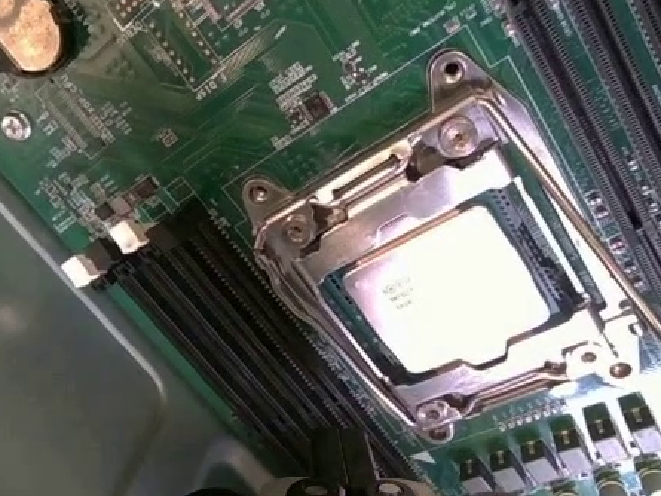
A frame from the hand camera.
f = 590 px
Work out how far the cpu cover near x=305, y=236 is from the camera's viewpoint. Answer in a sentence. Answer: Looking through the camera, the cpu cover near x=305, y=236 is about 0.152 meters away.
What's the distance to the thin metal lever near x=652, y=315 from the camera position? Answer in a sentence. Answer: From where the picture was taken, the thin metal lever near x=652, y=315 is about 0.153 meters away.
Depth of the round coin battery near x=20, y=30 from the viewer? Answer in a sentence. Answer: Along the camera's viewing axis, the round coin battery near x=20, y=30 is 0.138 meters out.
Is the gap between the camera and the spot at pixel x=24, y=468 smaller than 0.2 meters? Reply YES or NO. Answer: YES
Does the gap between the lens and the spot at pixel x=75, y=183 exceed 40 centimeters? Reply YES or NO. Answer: NO
